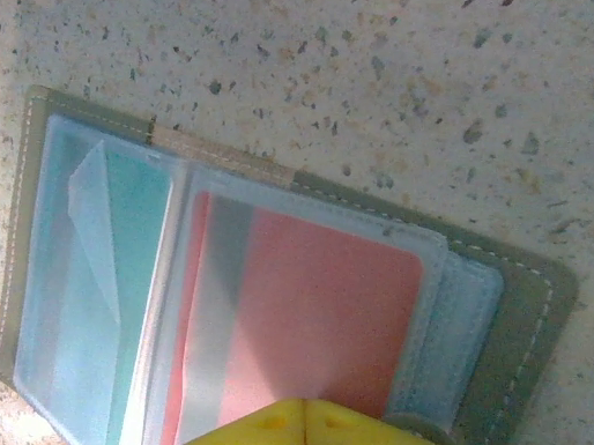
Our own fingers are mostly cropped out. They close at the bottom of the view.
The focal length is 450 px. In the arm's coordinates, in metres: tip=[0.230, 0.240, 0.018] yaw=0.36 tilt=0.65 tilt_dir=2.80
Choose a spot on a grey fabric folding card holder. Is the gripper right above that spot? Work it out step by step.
Grey fabric folding card holder: at (110, 186)
Spot straight below the gripper: (329, 407)
Error right in the image ≈ -0.067 m
Error up in the image ≈ 0.053 m
Image right, in the arm's axes = (cos(yaw), sin(yaw)) = (cos(0.36), sin(0.36)) = (0.936, 0.352)
Image up, in the arm's axes = (-sin(yaw), cos(yaw)) = (-0.352, 0.936)
Move = error right × image right + error up × image up = -0.067 × (0.936, 0.352) + 0.053 × (-0.352, 0.936) = (-0.081, 0.026) m
Target = tip + move = (0.230, 0.240) + (-0.081, 0.026) = (0.149, 0.266) m
Length of the move = √((-0.081)² + 0.026²) = 0.085 m
Lined up (within 0.02 m)? 0.085 ≥ 0.02, so no
